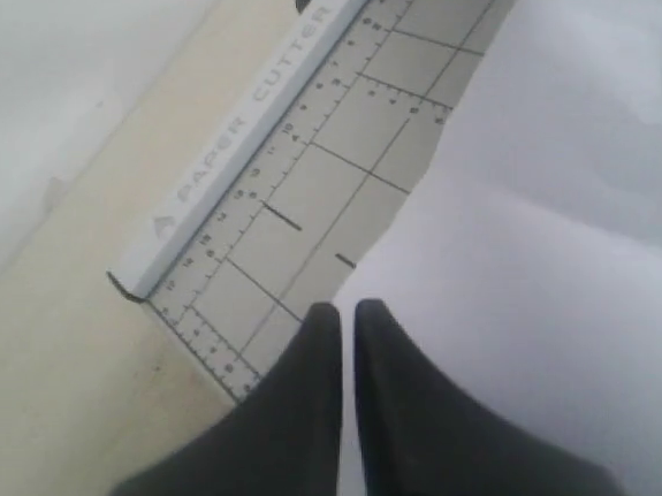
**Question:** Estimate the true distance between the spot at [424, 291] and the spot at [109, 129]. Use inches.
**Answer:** Close to 10 inches.

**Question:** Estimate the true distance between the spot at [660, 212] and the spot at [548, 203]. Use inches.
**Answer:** Close to 1 inch.

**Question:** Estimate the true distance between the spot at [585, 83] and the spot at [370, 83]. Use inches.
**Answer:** Close to 3 inches.

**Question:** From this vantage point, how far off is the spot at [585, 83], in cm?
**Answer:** I'd say 15 centimetres.

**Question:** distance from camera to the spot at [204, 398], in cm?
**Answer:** I'd estimate 22 centimetres.

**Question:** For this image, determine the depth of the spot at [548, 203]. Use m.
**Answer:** It's 0.15 metres away.

